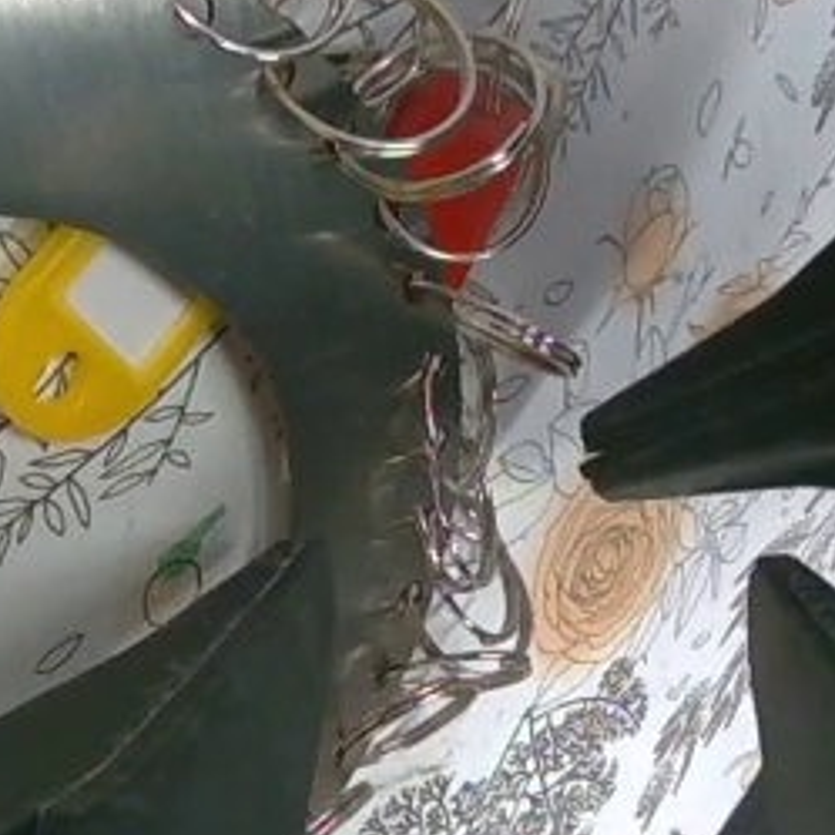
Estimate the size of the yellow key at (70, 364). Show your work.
Physical size: about 2.0 cm
Edge pixels: (25, 432), (139, 262)
Size in the image = sqrt((139 - 25)^2 + (432 - 262)^2) = 205 px
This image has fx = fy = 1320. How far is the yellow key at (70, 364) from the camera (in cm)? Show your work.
Distance = focal length * physical size / size in the image = 1320 * 2.0 / 205 = 12.9 cm
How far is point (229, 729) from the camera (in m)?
0.10
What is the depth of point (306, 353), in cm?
15.2
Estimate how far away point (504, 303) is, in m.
0.18
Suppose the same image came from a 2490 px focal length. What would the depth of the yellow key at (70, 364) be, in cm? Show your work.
Distance = focal length * physical size / size in the image = 2490 * 2.0 / 205 = 24.3 cm
